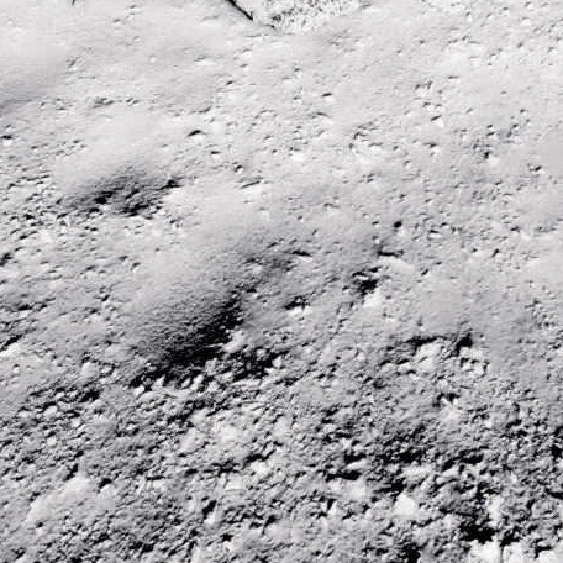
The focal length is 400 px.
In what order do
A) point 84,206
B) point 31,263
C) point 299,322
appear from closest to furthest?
point 299,322
point 31,263
point 84,206

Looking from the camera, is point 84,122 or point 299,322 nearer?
point 299,322

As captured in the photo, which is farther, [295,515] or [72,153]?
[72,153]

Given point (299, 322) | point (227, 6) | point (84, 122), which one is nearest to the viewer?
point (299, 322)

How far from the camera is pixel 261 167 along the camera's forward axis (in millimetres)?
2431

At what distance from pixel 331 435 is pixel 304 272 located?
2.63ft

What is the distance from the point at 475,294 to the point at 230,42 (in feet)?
7.99

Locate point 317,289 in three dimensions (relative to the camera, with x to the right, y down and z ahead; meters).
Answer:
(0.18, 0.04, 2.04)

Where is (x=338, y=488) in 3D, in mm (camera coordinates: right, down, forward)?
(218, 798, 1586)

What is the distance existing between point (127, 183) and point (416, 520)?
7.23 ft

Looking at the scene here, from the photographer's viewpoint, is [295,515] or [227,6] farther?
[227,6]

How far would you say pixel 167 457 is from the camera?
1.63m

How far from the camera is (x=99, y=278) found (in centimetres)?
205

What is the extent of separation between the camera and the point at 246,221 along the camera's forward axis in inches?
89.0

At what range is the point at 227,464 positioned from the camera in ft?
5.31

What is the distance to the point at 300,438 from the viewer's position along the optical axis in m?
1.67

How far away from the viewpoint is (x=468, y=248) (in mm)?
2177

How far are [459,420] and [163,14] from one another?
337cm

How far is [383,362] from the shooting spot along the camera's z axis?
1847 millimetres

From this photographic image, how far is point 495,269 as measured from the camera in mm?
2111

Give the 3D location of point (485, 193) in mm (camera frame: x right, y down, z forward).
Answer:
(1207, -530, 2387)

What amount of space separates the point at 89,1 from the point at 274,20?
4.95 feet

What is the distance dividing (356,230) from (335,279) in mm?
355
